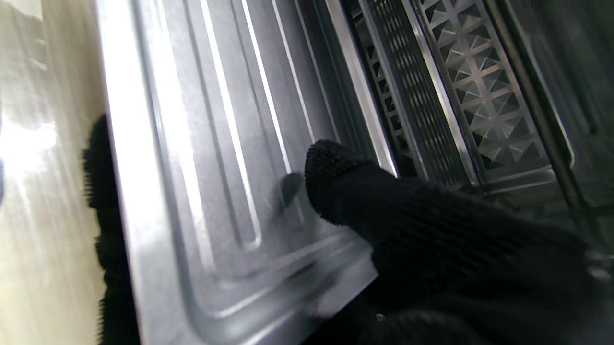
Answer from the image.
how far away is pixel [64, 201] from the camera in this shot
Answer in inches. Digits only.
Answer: 4.3
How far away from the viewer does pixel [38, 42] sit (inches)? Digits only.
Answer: 4.7
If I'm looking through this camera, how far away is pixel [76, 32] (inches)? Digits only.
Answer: 5.2
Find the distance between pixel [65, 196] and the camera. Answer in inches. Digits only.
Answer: 4.4
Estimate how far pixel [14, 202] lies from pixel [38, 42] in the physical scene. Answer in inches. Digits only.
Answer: 2.9
